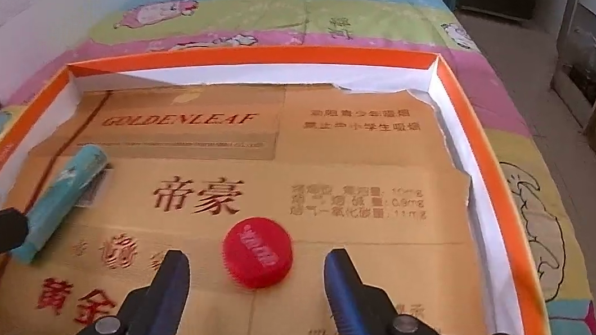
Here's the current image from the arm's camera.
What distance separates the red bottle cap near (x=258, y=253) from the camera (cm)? Approx. 13.8 centimeters.
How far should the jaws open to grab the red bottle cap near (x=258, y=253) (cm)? Approx. 2.9 centimeters.
